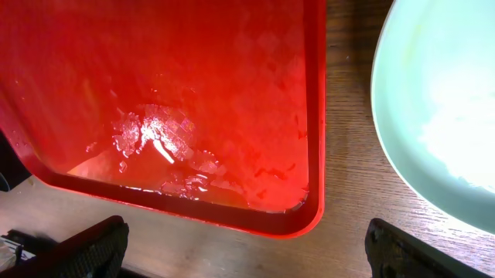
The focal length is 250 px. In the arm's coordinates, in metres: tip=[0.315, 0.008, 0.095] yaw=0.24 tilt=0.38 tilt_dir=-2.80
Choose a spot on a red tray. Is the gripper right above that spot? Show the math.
Red tray: pixel (162, 100)
Where the gripper would land: (299, 127)
Offset right in the image ≈ -0.122 m
Offset up in the image ≈ 0.004 m
Image right, in the arm's axes = (cos(yaw), sin(yaw)) = (cos(0.24), sin(0.24)) = (0.971, 0.238)
Image up, in the arm's axes = (-sin(yaw), cos(yaw)) = (-0.238, 0.971)
Move = offset right × image right + offset up × image up = -0.122 × (0.971, 0.238) + 0.004 × (-0.238, 0.971) = (-0.119, -0.025) m
Goal = tip + move = (0.315, 0.008) + (-0.119, -0.025) = (0.196, -0.017) m
Distance to move = √((-0.119)² + (-0.025)²) = 0.122 m
Lined up (within 0.02 m)? 0.122 ≥ 0.02, so no
